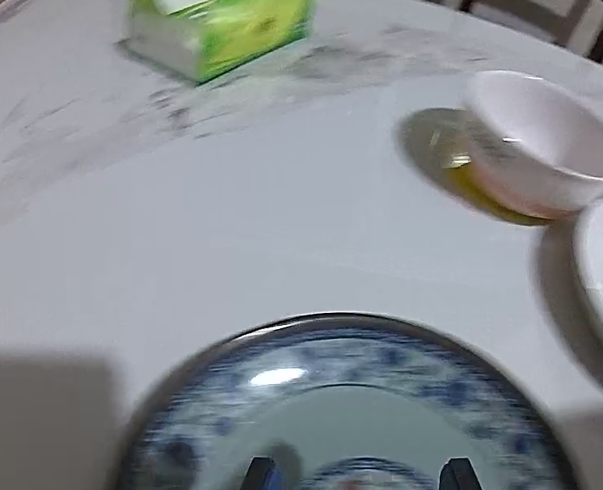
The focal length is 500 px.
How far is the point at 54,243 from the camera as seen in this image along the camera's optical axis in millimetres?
277

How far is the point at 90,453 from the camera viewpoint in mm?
198

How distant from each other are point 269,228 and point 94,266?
103 mm

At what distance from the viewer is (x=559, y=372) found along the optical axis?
0.235 meters

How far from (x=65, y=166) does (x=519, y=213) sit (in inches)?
12.22

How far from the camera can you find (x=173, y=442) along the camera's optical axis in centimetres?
18.7

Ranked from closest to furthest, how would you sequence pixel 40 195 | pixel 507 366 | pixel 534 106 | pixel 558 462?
pixel 558 462
pixel 507 366
pixel 40 195
pixel 534 106

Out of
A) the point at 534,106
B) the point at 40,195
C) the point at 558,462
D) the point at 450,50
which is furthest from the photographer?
the point at 450,50

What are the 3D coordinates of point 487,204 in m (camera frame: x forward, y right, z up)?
(0.309, 0.120, 0.029)

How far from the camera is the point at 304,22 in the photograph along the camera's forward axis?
1.390 ft

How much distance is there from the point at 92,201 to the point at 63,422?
14.5 cm

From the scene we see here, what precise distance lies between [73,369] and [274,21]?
1.016 ft

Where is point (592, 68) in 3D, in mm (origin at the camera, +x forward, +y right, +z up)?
(572, 383, 264)

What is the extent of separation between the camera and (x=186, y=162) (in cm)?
32.3

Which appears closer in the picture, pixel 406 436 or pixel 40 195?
pixel 406 436

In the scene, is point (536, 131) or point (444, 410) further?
point (536, 131)

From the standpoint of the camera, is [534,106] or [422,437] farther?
[534,106]

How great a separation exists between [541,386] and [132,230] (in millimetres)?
245

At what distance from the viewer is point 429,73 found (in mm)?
442

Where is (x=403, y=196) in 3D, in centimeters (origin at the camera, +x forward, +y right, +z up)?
(30.8, 6.3, 3.1)

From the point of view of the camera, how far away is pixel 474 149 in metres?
0.285

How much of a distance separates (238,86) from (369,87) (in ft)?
0.349

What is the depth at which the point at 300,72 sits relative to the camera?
1.336 feet
